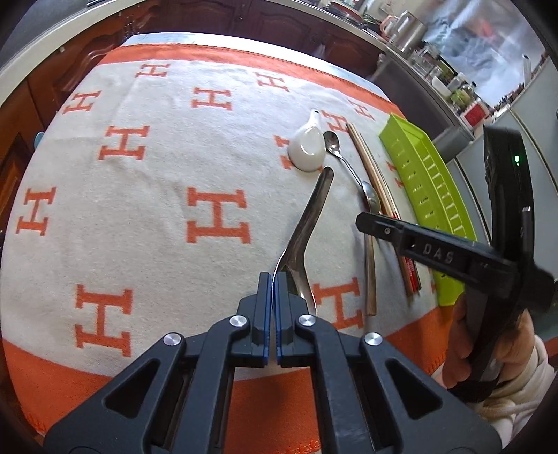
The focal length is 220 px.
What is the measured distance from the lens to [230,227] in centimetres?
15.6

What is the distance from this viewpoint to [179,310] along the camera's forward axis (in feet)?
0.390

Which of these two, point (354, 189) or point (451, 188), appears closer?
point (354, 189)

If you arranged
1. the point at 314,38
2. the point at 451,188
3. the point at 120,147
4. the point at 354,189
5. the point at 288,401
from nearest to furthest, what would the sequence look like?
1. the point at 288,401
2. the point at 120,147
3. the point at 354,189
4. the point at 451,188
5. the point at 314,38

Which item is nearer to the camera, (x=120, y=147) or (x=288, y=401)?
(x=288, y=401)

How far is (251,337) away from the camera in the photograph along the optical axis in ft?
0.238

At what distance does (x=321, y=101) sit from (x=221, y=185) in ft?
0.752

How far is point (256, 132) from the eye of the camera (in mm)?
209

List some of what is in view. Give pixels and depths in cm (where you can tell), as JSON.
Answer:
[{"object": "large steel spoon", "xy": [307, 227], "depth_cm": 14.9}, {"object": "crowded counter", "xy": [412, 38]}]

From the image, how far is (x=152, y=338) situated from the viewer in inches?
4.09

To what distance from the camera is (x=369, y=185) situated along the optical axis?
224 mm

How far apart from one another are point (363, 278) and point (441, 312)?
15.3cm

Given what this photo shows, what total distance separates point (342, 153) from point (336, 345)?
0.230 meters

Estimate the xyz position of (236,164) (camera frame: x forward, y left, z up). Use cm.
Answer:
(18.2, 3.2, 4.8)

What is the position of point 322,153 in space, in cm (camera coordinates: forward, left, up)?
(21.1, -5.1, 6.8)

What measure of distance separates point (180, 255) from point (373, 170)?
0.234m

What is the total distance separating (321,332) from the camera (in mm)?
69

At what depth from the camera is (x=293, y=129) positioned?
0.232m
